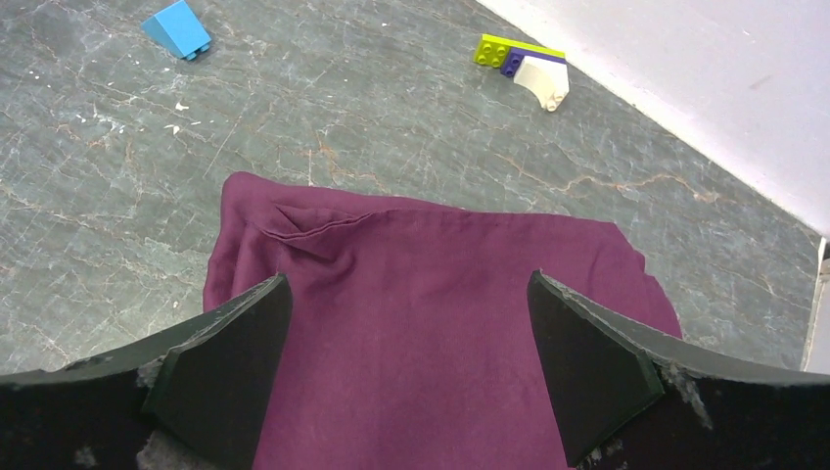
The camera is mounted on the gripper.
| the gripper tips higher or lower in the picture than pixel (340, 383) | higher |
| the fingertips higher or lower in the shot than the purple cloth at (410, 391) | higher |
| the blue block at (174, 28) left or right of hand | left |
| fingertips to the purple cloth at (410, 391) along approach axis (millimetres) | 11 |
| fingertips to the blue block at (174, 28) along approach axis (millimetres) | 302 |
